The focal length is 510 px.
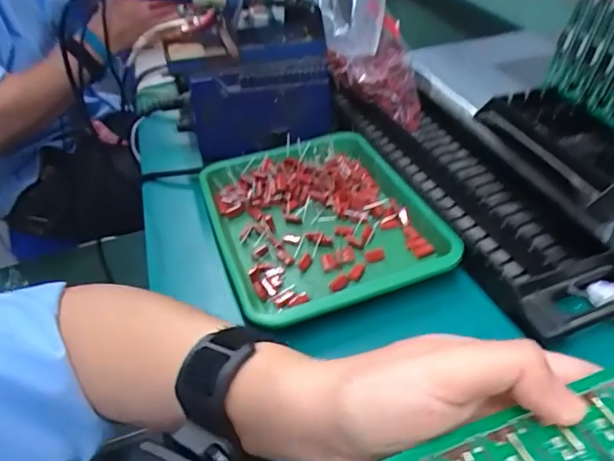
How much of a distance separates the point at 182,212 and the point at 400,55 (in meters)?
0.279

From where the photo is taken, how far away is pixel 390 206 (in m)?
0.436

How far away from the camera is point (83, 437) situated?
0.284 meters

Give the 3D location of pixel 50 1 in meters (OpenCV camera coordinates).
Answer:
(-0.414, -0.369, 0.835)

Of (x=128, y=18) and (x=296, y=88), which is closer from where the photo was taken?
(x=296, y=88)

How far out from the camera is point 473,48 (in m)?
0.582

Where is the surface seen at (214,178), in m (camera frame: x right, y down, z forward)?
(-0.087, -0.049, 0.482)

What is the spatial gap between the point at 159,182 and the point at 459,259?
0.305 m

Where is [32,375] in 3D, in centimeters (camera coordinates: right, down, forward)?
(-13.5, 7.2, 25.5)

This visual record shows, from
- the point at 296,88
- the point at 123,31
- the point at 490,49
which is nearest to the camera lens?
the point at 296,88

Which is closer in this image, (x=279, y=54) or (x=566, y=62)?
(x=566, y=62)

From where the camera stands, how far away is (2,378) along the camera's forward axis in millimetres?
245

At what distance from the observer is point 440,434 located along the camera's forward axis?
0.552 feet

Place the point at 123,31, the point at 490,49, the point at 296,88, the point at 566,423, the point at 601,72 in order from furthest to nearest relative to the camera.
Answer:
1. the point at 123,31
2. the point at 490,49
3. the point at 296,88
4. the point at 601,72
5. the point at 566,423

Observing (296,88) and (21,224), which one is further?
(21,224)

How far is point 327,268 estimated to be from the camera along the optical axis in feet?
1.285

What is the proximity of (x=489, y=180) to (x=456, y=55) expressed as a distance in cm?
19.6

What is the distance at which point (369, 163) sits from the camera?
478mm

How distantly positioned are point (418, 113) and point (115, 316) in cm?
39.1

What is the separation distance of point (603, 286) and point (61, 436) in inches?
13.58

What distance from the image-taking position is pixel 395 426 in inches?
6.56

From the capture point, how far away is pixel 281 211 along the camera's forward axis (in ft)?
1.483

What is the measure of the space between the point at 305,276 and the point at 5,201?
2.498 feet
